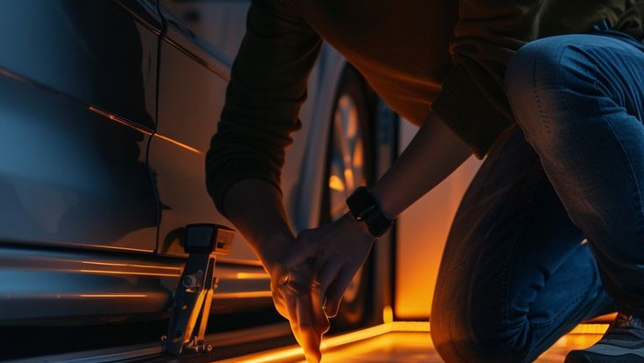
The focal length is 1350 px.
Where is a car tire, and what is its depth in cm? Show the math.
Pixel: (350, 178)
Edges: (348, 67), (352, 326)
Span in pixels = √((352 - 348)² + (326 - 67)²) = 259 px
Physical span ≈ 59.4 cm
Distance = focal length · physical span / span in pixels = 1350 · 59.4 / 259 = 309.6 cm
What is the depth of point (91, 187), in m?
1.820
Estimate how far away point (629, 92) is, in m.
1.850
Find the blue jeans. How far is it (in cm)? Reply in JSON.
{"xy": [571, 200], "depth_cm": 187.4}
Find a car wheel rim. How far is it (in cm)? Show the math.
Pixel: (347, 167)
Edges: (345, 94), (347, 301)
Span in pixels = √((347 - 345)² + (301 - 94)²) = 207 px
Physical span ≈ 46.1 cm
Distance = focal length · physical span / span in pixels = 1350 · 46.1 / 207 = 300.7 cm
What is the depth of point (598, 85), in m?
1.800
